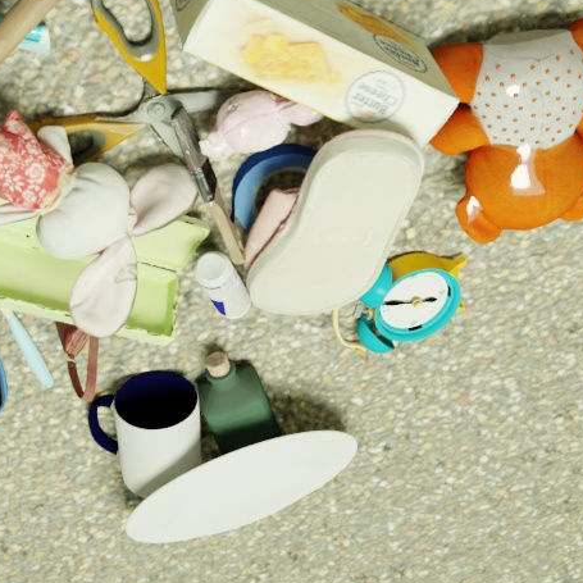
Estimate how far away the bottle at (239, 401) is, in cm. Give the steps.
Edges: (212, 351), (250, 445)
True size across the line of sight ≈ 9.6 cm
Size in the image = √((250 − 212)² + (445 − 351)²) = 101 px
Focal length ≈ 1180 px
Depth = focal length × true size / size in the image = 1180 × 9.6 / 101 = 112.2 cm
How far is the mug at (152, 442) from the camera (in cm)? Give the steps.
Edges: (98, 444), (195, 386)
True size across the line of sight ≈ 10.7 cm
Size in the image = √((195 − 98)² + (444 − 386)²) = 113 px
Depth = focal length × true size / size in the image = 1180 × 10.7 / 113 = 111.7 cm
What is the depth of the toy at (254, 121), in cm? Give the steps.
Edges: (201, 150), (321, 114)
True size across the line of sight ≈ 9.8 cm
Size in the image = √((321 − 201)² + (150 − 114)²) = 125 px
Depth = focal length × true size / size in the image = 1180 × 9.8 / 125 = 92.5 cm
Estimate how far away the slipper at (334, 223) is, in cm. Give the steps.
Edges: (396, 132), (286, 316)
True size across the line of sight ≈ 17.3 cm
Size in the image = √((396 − 286)² + (316 − 132)²) = 214 px
Depth = focal length × true size / size in the image = 1180 × 17.3 / 214 = 95.4 cm
